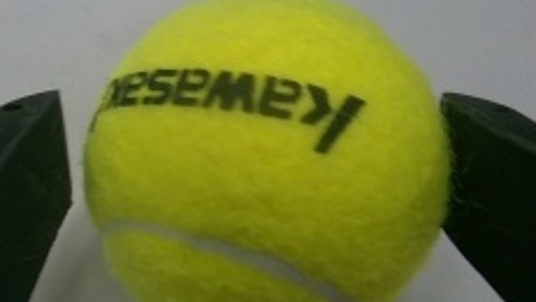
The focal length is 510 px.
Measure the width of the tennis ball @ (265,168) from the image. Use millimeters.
52 millimeters
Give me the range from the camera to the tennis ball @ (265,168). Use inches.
2.6 inches
